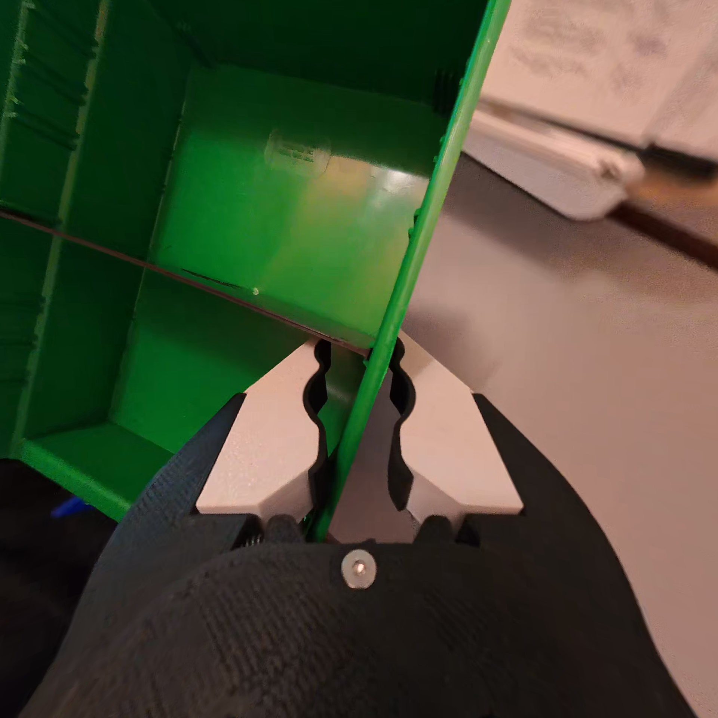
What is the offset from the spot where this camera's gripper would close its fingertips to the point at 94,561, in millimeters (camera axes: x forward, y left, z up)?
(235, 341, -275)

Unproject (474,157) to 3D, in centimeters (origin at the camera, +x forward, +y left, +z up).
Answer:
(34.3, -13.2, 23.0)

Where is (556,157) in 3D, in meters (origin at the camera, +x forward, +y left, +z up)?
(0.215, -0.141, 0.144)

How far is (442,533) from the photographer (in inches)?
2.27

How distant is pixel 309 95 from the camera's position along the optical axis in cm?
17.9

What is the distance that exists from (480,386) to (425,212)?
0.243 meters

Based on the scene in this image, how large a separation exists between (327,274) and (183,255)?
10.4 cm

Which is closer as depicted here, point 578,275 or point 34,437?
point 34,437

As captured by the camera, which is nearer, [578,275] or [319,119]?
[319,119]

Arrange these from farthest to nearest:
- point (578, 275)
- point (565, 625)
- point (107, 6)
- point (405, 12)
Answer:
point (578, 275), point (107, 6), point (405, 12), point (565, 625)

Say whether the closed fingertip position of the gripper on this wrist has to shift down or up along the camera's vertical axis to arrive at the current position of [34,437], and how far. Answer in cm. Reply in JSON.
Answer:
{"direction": "down", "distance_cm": 6.4}

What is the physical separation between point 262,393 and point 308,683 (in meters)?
0.066

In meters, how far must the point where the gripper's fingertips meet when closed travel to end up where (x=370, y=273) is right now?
0.041

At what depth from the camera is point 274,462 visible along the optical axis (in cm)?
7.2

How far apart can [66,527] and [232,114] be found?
20.99 inches

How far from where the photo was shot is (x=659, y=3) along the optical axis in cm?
15.9

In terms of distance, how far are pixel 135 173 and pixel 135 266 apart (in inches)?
2.25

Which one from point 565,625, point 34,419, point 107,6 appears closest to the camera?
point 565,625

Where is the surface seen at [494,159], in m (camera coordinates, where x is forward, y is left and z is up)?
(0.335, -0.150, 0.221)

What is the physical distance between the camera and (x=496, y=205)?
0.329 meters

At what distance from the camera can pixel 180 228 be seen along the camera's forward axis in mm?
203

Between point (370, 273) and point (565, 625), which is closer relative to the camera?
point (565, 625)

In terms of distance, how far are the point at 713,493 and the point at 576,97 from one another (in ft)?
1.006

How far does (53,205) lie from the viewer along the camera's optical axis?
16.1 centimetres

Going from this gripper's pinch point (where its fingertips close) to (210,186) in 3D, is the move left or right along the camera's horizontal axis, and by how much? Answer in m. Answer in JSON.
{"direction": "left", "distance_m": 0.097}

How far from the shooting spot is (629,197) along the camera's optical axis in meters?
0.289

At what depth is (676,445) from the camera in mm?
244
